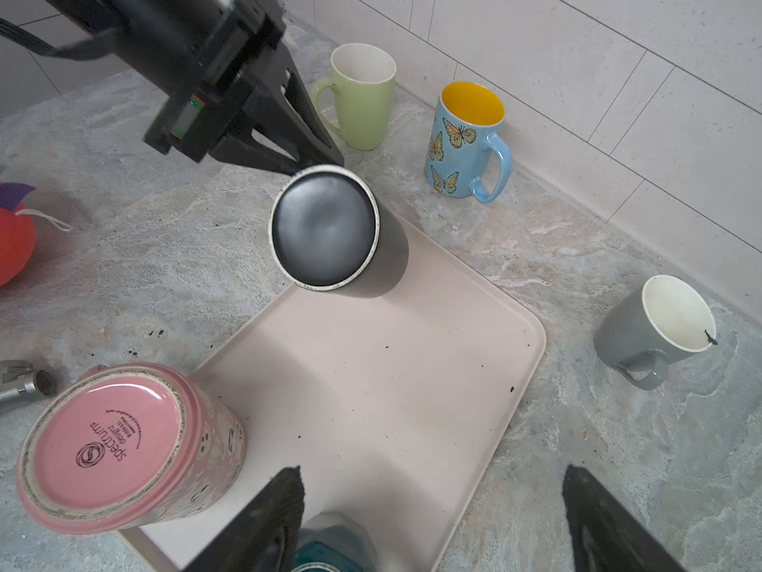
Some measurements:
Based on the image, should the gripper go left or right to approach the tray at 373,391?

Left

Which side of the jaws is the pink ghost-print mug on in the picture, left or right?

Left

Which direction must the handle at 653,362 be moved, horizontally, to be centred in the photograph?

Left

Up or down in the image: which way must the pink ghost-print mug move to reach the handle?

Up

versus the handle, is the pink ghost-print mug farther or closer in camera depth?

Closer

